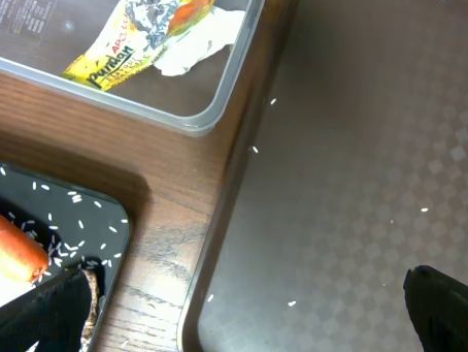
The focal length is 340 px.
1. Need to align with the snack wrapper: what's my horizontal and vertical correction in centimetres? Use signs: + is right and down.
-7.2, -6.3
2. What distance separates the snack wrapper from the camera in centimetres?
25.6
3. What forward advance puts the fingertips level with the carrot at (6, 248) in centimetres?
12.0
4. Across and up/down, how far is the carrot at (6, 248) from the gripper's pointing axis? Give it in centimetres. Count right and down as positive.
-17.6, 8.8
